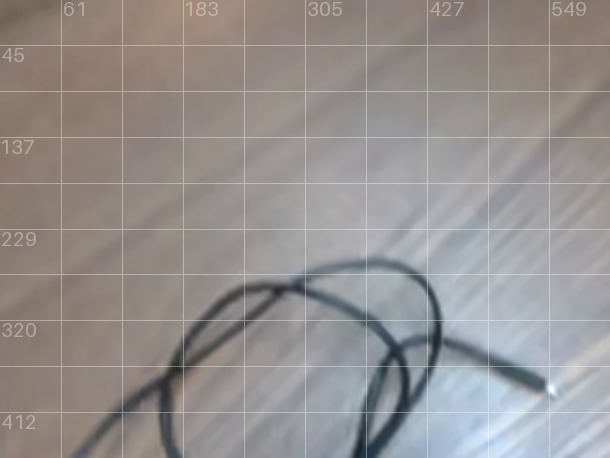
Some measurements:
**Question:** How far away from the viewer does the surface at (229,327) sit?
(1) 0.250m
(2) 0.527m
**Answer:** (2) 0.527m

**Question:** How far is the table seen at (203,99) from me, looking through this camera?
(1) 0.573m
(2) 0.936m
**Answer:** (1) 0.573m

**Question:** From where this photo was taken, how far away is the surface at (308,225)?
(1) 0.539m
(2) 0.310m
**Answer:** (1) 0.539m

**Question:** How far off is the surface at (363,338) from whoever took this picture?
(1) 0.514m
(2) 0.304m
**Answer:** (1) 0.514m

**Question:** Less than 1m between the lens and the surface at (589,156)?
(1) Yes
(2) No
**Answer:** (1) Yes

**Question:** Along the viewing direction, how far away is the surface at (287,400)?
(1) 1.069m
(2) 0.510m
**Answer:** (2) 0.510m

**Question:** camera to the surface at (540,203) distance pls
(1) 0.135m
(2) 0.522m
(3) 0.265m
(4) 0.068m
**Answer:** (2) 0.522m

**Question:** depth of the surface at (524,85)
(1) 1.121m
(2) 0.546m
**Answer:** (2) 0.546m

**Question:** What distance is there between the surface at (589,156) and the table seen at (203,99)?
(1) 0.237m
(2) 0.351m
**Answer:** (1) 0.237m

